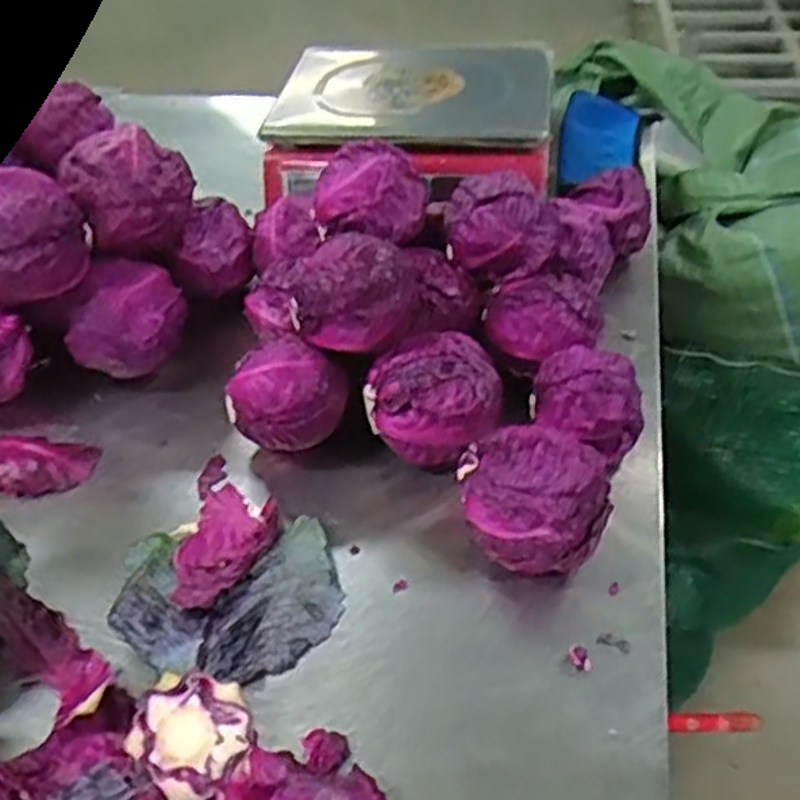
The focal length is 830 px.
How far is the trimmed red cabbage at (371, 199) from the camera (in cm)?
71.0
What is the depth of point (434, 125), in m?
0.881
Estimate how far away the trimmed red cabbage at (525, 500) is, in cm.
56.9
